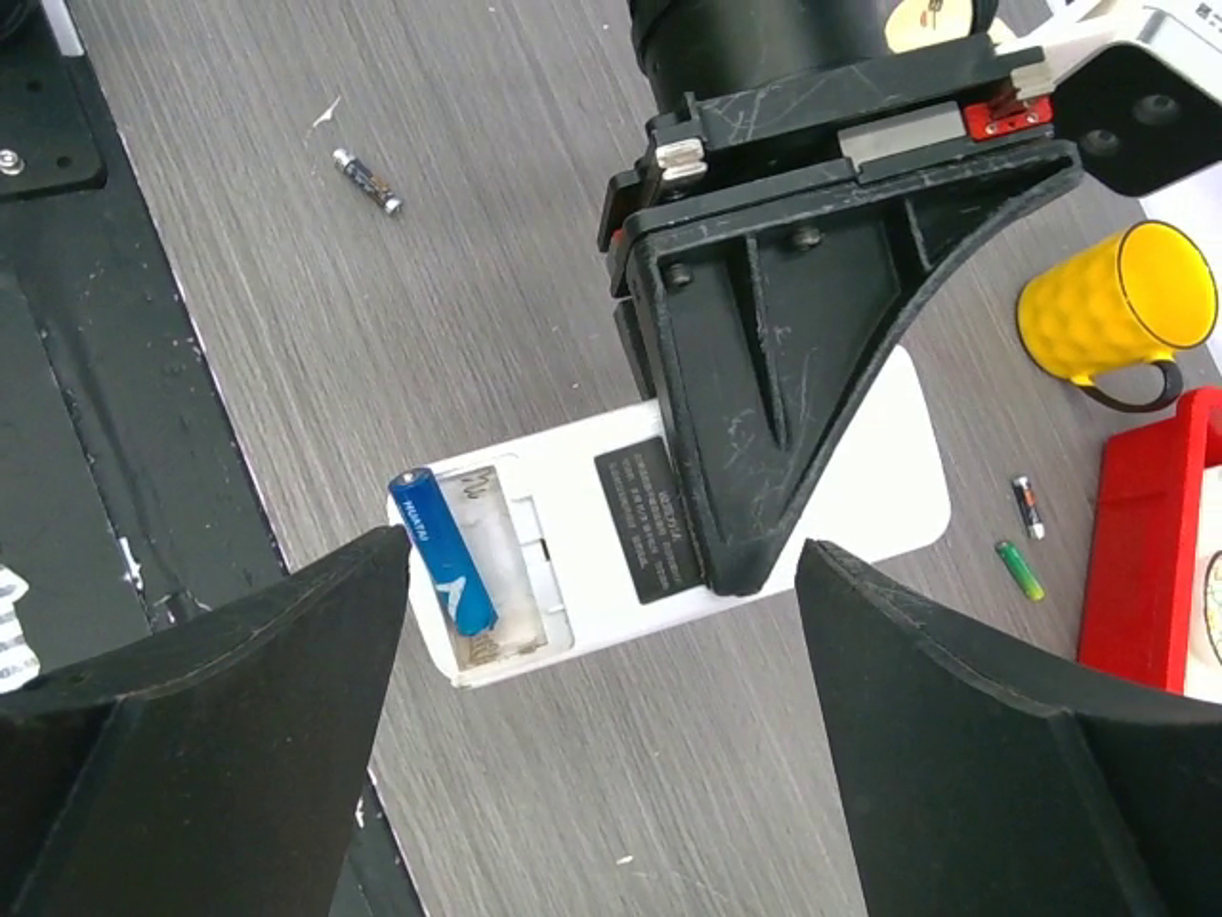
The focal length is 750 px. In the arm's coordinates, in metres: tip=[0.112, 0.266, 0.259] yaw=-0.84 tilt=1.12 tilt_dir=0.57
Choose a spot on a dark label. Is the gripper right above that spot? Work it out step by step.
Dark label: at (638, 478)
Going straight down, the gripper lands at: (565, 560)
Offset right in the picture: about 0.015 m
Offset up in the picture: about 0.019 m
Picture right, in the arm's axes = (cos(yaw), sin(yaw)) = (cos(-0.84), sin(-0.84)) = (0.667, -0.745)
Picture up, in the arm's axes = (-sin(yaw), cos(yaw)) = (0.745, 0.667)
Move = offset right * picture right + offset up * picture up = 0.015 * (0.667, -0.745) + 0.019 * (0.745, 0.667) = (0.024, 0.001) m
New position = tip + move = (0.112, 0.266) + (0.024, 0.001) = (0.136, 0.267) m
Length of the move = sqrt(0.024^2 + 0.001^2) = 0.024 m
Lined up (within 0.02 m)? 0.024 >= 0.02, so no
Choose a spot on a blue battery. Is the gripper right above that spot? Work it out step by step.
Blue battery: at (417, 495)
Going straight down, the gripper lands at: (565, 560)
Offset right in the picture: about -0.035 m
Offset up in the picture: about 0.012 m
Picture right, in the arm's axes = (cos(yaw), sin(yaw)) = (cos(-0.84), sin(-0.84)) = (0.667, -0.745)
Picture up, in the arm's axes = (-sin(yaw), cos(yaw)) = (0.745, 0.667)
Move = offset right * picture right + offset up * picture up = -0.035 * (0.667, -0.745) + 0.012 * (0.745, 0.667) = (-0.014, 0.034) m
New position = tip + move = (0.112, 0.266) + (-0.014, 0.034) = (0.098, 0.300) m
Length of the move = sqrt((-0.014)^2 + 0.034^2) = 0.037 m
Lined up (within 0.02 m)? 0.037 >= 0.02, so no
